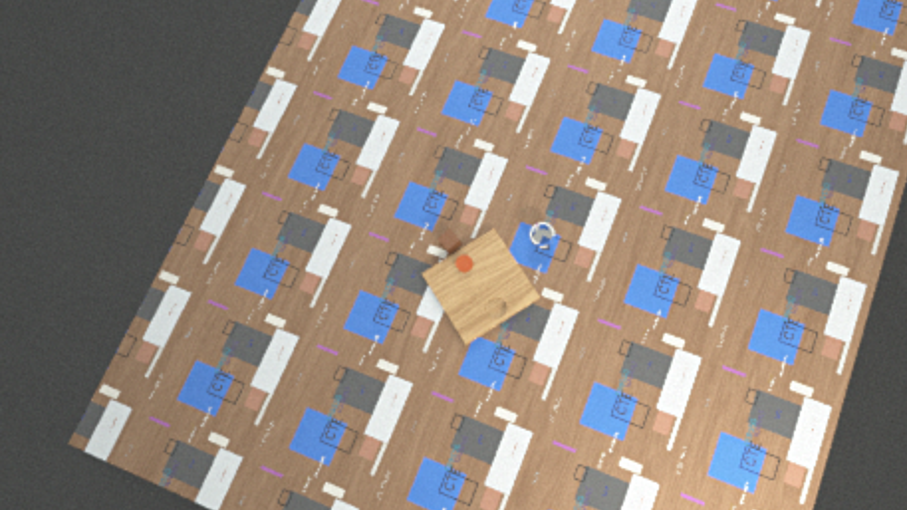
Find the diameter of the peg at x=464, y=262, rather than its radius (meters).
about 0.028 metres
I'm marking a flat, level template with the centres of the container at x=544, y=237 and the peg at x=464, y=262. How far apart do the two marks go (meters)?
about 0.135 metres
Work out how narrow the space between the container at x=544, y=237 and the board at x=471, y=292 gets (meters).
about 0.039 metres
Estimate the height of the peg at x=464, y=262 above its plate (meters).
about 0.009 metres
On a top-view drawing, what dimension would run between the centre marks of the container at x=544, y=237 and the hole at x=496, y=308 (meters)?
about 0.140 metres
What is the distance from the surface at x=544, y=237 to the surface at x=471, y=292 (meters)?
about 0.152 metres
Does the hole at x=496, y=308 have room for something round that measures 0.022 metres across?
yes
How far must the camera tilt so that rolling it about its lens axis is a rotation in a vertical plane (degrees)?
about 72 degrees
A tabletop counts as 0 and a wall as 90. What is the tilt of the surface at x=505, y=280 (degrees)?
about 0 degrees
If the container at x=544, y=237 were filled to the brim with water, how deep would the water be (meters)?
about 0.021 metres
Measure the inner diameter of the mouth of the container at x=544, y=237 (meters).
about 0.033 metres
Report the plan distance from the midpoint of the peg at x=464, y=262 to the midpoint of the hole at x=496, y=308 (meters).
about 0.090 metres
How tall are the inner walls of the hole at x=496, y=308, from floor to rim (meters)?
about 0.008 metres
